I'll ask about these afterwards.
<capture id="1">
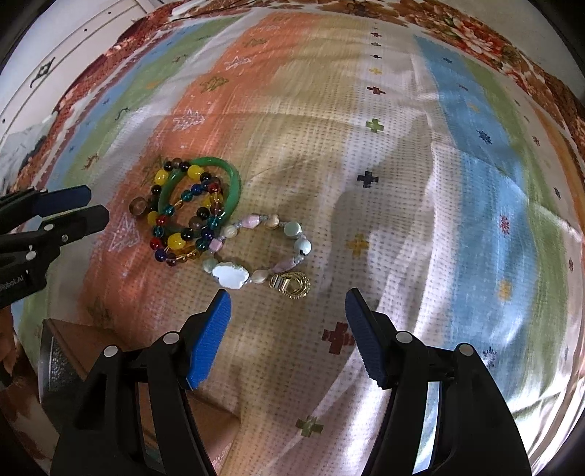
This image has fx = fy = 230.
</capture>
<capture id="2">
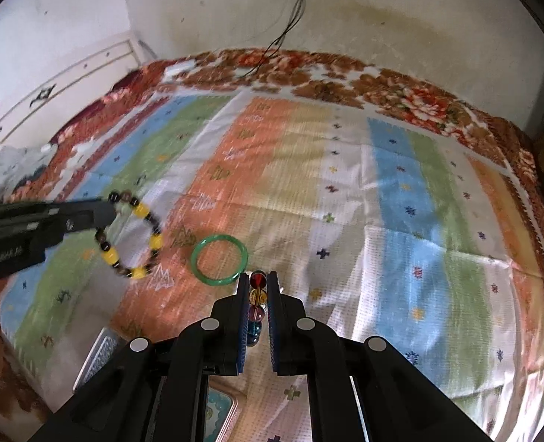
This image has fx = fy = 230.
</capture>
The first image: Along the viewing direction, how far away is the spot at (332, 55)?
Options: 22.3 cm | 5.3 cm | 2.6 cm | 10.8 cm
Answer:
22.3 cm
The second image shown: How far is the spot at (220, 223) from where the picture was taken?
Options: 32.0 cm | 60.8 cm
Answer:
32.0 cm
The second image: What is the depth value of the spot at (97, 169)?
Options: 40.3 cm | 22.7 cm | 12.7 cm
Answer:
40.3 cm
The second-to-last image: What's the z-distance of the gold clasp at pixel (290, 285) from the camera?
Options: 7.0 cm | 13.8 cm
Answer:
13.8 cm
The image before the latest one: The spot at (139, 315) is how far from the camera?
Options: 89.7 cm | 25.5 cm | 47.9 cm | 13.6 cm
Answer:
13.6 cm
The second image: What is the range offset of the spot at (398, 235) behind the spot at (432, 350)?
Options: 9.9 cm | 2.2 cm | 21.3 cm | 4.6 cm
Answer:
9.9 cm
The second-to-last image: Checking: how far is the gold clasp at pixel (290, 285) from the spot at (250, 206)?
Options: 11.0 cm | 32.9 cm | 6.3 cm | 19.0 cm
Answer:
6.3 cm
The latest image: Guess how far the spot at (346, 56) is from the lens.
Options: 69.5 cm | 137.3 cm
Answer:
69.5 cm
